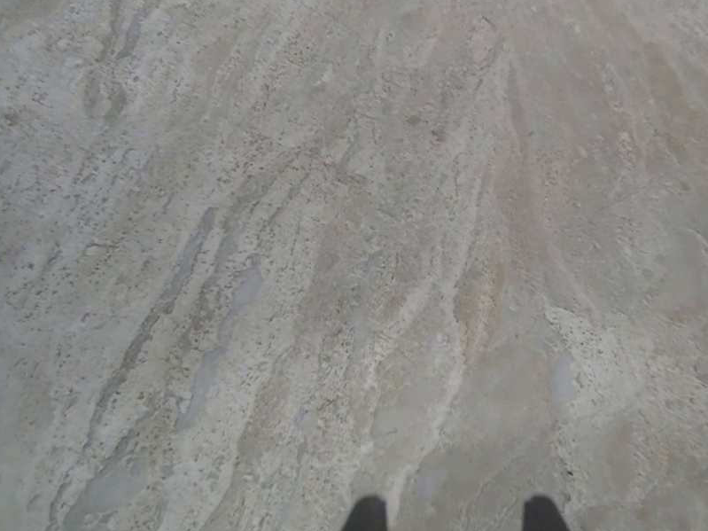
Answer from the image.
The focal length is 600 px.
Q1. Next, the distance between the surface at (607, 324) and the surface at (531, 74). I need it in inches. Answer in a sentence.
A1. The 3D distance between the surface at (607, 324) and the surface at (531, 74) comes to 4.7 inches.

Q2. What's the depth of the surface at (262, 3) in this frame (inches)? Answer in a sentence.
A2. The camera is separated from the surface at (262, 3) by 11.6 inches.

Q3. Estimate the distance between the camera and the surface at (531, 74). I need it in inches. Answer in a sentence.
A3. The surface at (531, 74) appears at a camera distance of 11.0 inches.

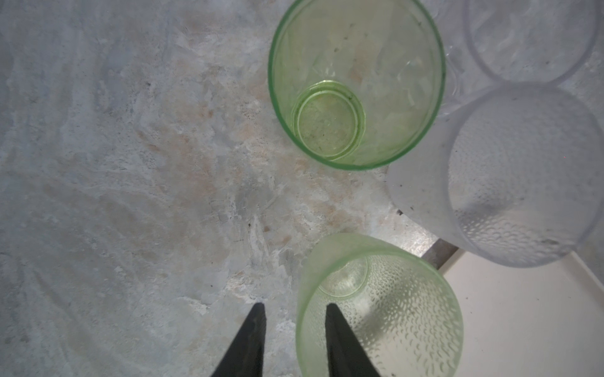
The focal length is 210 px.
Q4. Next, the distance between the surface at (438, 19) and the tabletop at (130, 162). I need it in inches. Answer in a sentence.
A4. The 3D distance between the surface at (438, 19) and the tabletop at (130, 162) comes to 10.2 inches.

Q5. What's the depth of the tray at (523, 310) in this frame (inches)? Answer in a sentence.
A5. The camera is separated from the tray at (523, 310) by 6.8 inches.

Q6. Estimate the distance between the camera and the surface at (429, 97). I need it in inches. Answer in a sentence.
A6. The surface at (429, 97) appears at a camera distance of 3.6 inches.

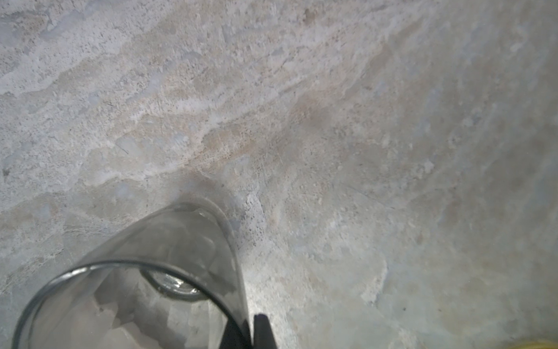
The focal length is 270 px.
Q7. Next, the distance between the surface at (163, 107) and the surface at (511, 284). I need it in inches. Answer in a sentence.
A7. The 3D distance between the surface at (163, 107) and the surface at (511, 284) comes to 8.0 inches.

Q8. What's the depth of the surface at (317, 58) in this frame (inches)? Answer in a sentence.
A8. The camera is separated from the surface at (317, 58) by 5.5 inches.

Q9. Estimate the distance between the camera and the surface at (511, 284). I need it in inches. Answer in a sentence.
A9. The surface at (511, 284) appears at a camera distance of 6.0 inches.

